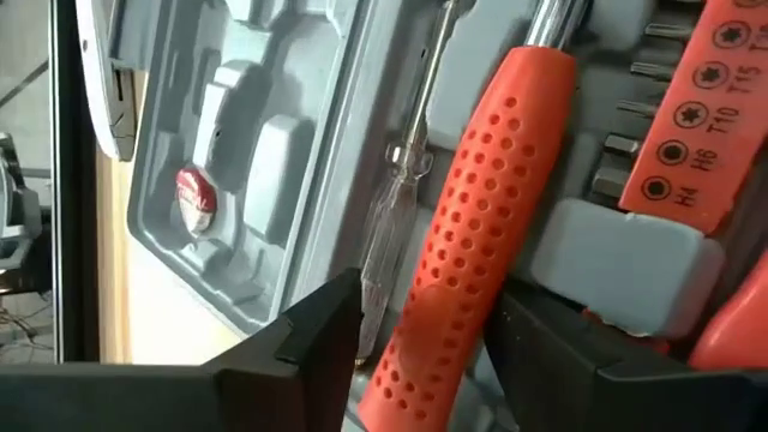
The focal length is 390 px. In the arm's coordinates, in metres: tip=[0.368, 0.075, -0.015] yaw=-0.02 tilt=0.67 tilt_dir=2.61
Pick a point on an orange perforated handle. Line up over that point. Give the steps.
Orange perforated handle: at (481, 240)
Spot straight below the gripper: (423, 288)
Offset right in the picture ~ 0.023 m
Offset up in the picture ~ 0.015 m
Picture right, in the arm's axes = (cos(yaw), sin(yaw)) = (cos(-0.02), sin(-0.02)) = (1.000, -0.020)
Picture up, in the arm's axes = (-sin(yaw), cos(yaw)) = (0.020, 1.000)
Move = offset right * picture right + offset up * picture up = 0.023 * (1.000, -0.020) + 0.015 * (0.020, 1.000) = (0.023, 0.015) m
New position = tip + move = (0.368, 0.075) + (0.023, 0.015) = (0.391, 0.090) m
Distance to move = sqrt(0.023**2 + 0.015**2) = 0.027 m
Lined up before moving (within 0.02 m)? 0.027 >= 0.02, so no
